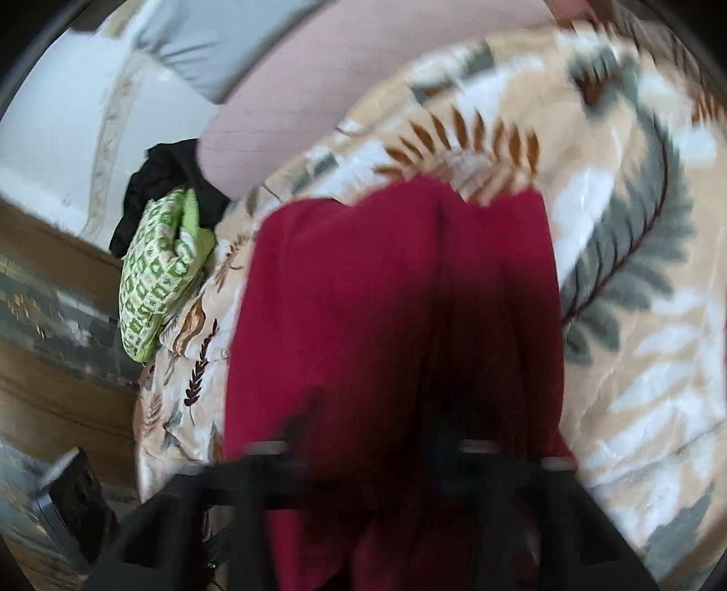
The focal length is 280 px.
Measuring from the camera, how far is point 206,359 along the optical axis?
1.204ft

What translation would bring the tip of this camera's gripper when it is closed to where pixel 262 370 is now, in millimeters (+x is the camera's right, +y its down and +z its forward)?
(-56, -11, 14)

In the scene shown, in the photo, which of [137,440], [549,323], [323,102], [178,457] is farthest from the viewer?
[137,440]

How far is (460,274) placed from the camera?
0.12 m

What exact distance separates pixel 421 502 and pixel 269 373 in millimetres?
97

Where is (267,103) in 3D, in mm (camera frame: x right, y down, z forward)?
(-144, -323, 302)

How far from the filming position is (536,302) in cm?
11.1

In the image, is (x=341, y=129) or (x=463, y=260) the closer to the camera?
(x=463, y=260)

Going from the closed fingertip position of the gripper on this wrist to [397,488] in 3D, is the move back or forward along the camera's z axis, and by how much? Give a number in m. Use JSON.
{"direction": "back", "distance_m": 0.031}

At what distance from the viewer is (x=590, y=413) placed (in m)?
0.09

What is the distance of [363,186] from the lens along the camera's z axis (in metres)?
0.24

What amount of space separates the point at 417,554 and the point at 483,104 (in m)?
0.31

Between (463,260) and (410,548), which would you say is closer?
(410,548)

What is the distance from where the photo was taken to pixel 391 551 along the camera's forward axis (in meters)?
0.09

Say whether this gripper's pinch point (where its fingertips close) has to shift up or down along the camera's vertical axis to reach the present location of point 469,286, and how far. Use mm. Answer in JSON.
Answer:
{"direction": "up", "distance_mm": 53}

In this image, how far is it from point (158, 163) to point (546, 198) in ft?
2.19

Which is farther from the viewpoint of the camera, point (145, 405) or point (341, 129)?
point (145, 405)

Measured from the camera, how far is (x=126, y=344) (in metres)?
0.57

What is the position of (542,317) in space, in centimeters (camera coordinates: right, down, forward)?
(7.9, -0.3, 10.8)

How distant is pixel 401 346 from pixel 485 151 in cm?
17.5

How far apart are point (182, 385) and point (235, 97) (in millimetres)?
517

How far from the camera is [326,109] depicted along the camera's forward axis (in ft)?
0.96

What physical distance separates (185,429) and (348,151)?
1.521 ft

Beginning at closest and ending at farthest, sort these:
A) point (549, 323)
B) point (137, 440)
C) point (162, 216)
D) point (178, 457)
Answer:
1. point (549, 323)
2. point (178, 457)
3. point (162, 216)
4. point (137, 440)

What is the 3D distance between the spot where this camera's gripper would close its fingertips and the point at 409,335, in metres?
0.04

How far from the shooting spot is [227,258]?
47.3cm

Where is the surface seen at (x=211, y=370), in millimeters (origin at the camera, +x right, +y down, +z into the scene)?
(-219, 68, 353)
